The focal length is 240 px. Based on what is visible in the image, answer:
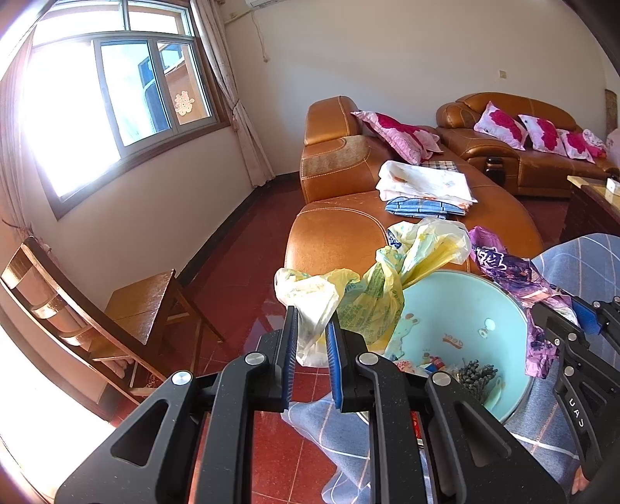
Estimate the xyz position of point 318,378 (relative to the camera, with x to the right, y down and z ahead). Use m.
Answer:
(0.029, 0.435, 0.766)

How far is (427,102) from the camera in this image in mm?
1813

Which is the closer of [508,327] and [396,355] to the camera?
[508,327]

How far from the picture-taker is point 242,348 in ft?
3.204

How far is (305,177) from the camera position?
104.5 centimetres

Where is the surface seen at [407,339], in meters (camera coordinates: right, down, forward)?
(0.153, 0.133, 0.339)

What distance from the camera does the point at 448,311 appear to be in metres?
0.293

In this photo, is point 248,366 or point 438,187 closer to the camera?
point 248,366

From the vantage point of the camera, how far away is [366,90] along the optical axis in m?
1.894

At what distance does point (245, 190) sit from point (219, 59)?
138.6 cm

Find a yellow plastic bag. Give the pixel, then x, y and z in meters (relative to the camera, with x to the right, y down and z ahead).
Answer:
(372, 287), at (0.033, 0.017, 0.126)

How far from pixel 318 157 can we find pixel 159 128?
126.3 centimetres

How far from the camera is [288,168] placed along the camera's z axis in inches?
98.68

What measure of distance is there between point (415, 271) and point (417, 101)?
2507 millimetres

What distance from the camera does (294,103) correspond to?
207.4 cm

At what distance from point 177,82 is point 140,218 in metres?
1.357

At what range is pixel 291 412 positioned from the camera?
0.391 meters

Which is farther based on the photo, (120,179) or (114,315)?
(120,179)
